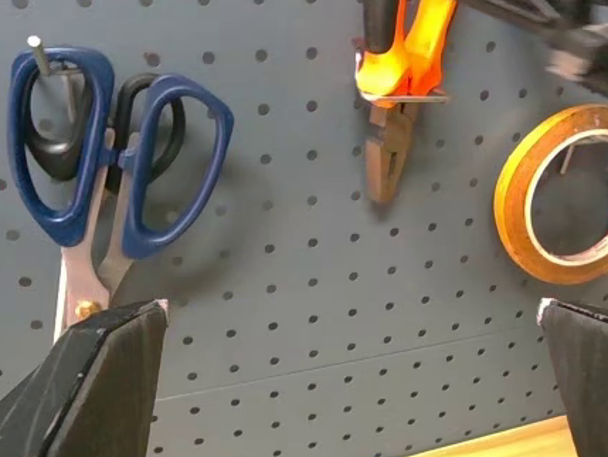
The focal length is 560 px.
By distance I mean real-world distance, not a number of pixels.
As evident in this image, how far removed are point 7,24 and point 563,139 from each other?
11.41 inches

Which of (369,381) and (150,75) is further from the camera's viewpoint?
(369,381)

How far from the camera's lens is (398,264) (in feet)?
1.156

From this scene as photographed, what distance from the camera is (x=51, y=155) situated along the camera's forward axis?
236 mm

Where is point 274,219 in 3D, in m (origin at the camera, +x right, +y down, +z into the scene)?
(-0.016, -0.005, 0.313)

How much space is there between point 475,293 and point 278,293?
0.468 feet

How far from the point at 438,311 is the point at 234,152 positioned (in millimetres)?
182

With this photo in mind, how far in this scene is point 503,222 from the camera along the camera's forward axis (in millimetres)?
337

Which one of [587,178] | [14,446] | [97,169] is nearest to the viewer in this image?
[14,446]

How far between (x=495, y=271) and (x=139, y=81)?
0.259 m

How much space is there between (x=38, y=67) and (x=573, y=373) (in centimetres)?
22.1

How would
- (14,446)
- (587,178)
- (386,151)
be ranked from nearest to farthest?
(14,446)
(386,151)
(587,178)

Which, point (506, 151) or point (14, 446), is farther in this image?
point (506, 151)

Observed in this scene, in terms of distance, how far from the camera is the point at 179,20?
0.865 feet

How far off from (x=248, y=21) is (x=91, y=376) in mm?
232

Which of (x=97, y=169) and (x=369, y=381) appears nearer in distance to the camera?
(x=97, y=169)

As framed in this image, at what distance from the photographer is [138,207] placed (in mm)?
252

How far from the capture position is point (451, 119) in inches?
12.71

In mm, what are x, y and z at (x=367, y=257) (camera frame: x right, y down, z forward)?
(39, 18, 342)

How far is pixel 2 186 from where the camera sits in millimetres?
265

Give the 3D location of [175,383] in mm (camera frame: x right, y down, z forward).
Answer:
(-79, 96, 338)

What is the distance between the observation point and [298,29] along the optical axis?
11.04 inches

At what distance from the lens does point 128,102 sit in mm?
247
